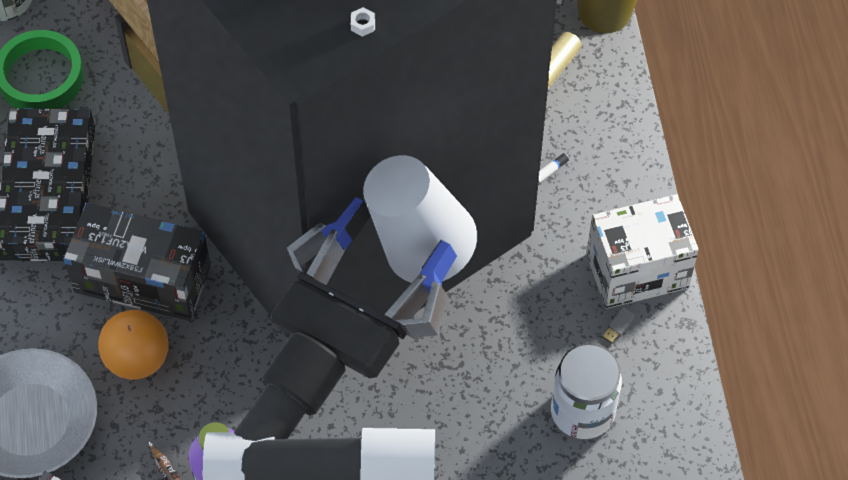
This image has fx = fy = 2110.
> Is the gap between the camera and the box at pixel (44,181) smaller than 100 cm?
No.
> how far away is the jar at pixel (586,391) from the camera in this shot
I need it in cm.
206
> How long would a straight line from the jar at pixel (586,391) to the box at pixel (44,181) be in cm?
63
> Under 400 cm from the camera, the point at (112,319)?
Yes.
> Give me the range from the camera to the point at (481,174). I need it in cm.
205
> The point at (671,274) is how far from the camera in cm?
218
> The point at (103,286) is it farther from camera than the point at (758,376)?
No.
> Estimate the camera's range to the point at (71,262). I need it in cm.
215
